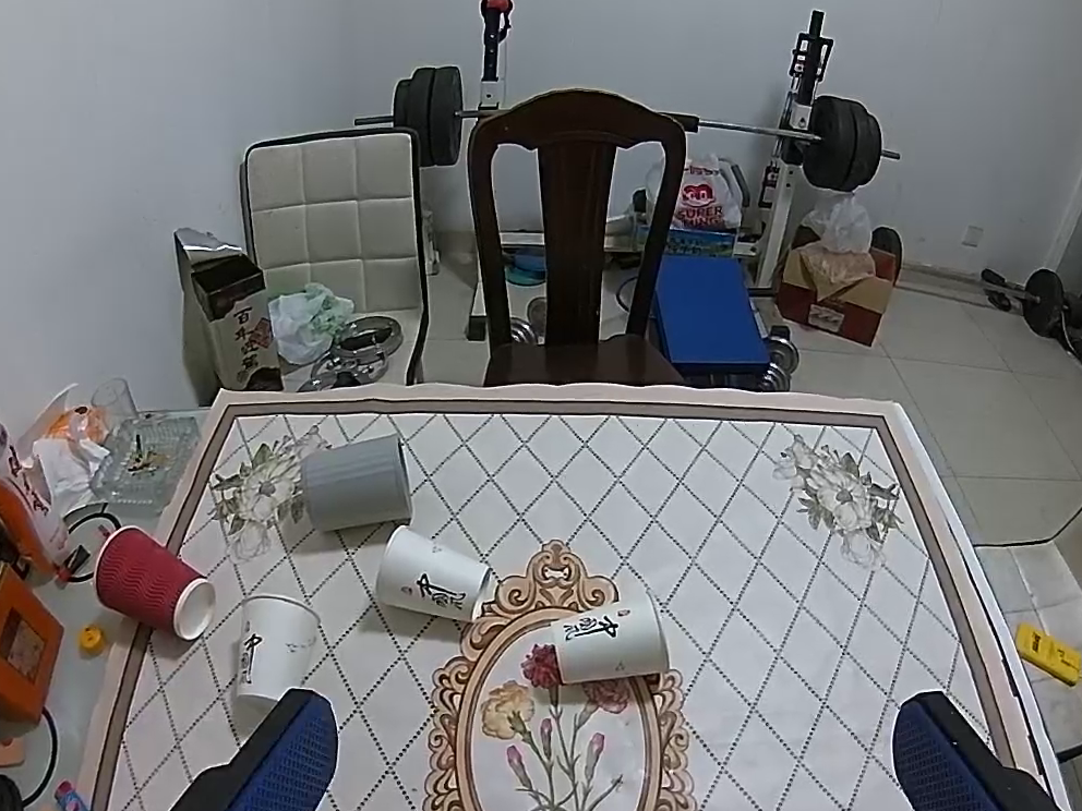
1. Looking at the gripper camera image, is the small white cup seen at column 615, row 641 wider than 0.03 metres?
yes
2. The small white cup seen at column 615, row 641 won't move. To reach it, does the grey cup seen at column 355, row 484 go up or down in the image?
down
3. Direction check: does moving the grey cup seen at column 355, row 484 to the small white cup seen at column 615, row 641 mean going left or right in the image?
right
